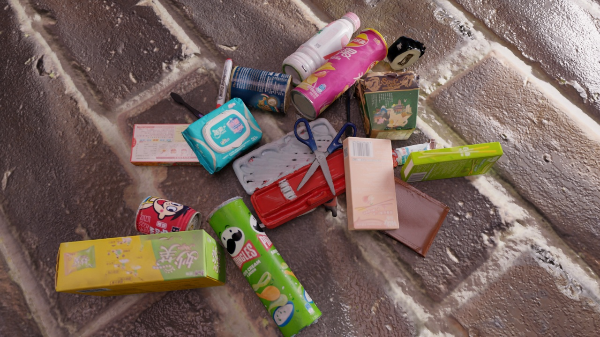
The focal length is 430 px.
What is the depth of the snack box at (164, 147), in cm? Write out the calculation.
Endpoints: (130, 161), (199, 161)
Physical span ≈ 13.0 cm
Apparent span = 199 - 130 = 69 px
Distance from the camera = focal length · physical span / apparent span = 430 · 13.0 / 69 = 81.0 cm
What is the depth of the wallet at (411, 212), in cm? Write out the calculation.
Endpoints: (394, 180), (449, 210)
Physical span ≈ 11.0 cm
Apparent span = √((449 - 394)² + (210 - 180)²) = 63 px
Distance from the camera = focal length · physical span / apparent span = 430 · 11.0 / 63 = 75.1 cm
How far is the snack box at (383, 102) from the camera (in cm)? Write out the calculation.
Endpoints: (390, 71), (391, 140)
Physical span ≈ 12.7 cm
Apparent span = √((391 - 390)² + (140 - 71)²) = 69 px
Distance from the camera = focal length · physical span / apparent span = 430 · 12.7 / 69 = 79.1 cm
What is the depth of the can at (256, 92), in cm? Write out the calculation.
Endpoints: (230, 84), (290, 95)
Physical span ≈ 11.7 cm
Apparent span = √((290 - 230)² + (95 - 84)²) = 61 px
Distance from the camera = focal length · physical span / apparent span = 430 · 11.7 / 61 = 82.5 cm
